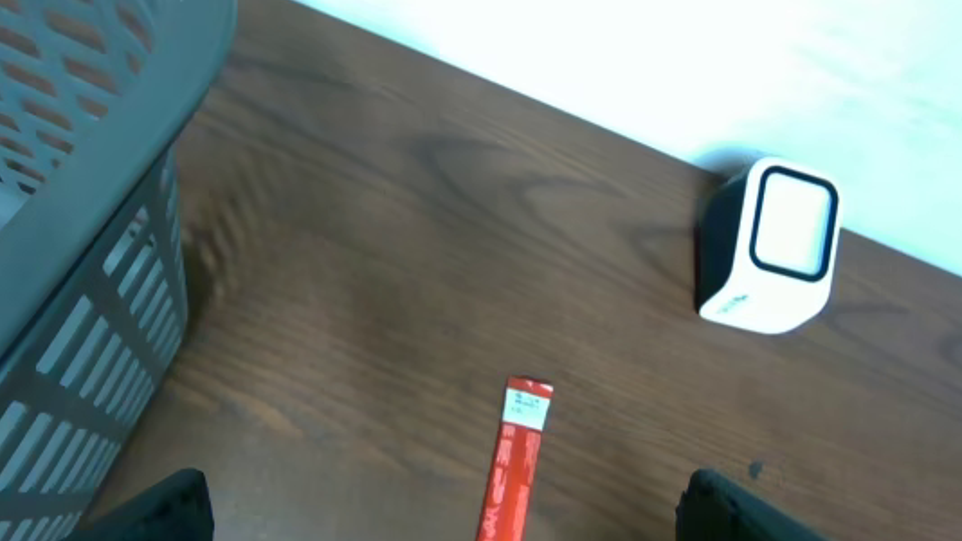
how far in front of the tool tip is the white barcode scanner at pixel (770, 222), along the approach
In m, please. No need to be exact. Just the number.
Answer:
0.36
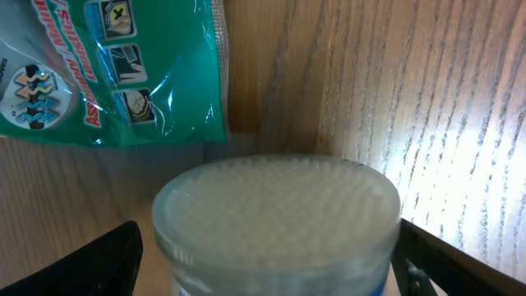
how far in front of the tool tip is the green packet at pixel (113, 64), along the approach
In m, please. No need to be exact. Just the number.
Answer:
0.04
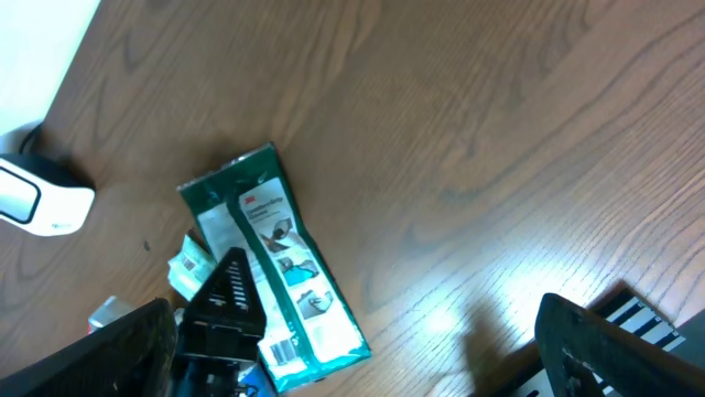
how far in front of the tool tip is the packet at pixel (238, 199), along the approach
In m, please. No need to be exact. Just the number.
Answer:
0.35
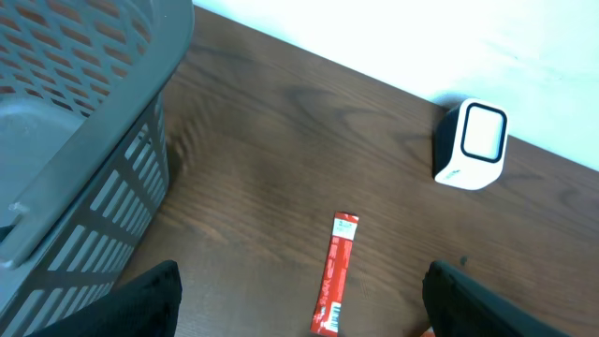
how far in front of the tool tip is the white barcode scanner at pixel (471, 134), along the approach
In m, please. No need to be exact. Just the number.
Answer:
0.36
